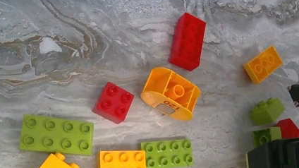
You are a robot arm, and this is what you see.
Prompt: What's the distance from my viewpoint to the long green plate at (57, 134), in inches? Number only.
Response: 10.0

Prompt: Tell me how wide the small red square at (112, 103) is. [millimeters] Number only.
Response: 33

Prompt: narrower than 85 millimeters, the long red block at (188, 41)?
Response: yep

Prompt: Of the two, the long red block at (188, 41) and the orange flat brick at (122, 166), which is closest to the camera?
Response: orange flat brick

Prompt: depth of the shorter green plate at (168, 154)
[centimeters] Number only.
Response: 31.0

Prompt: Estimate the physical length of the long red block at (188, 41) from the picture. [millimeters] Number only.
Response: 68

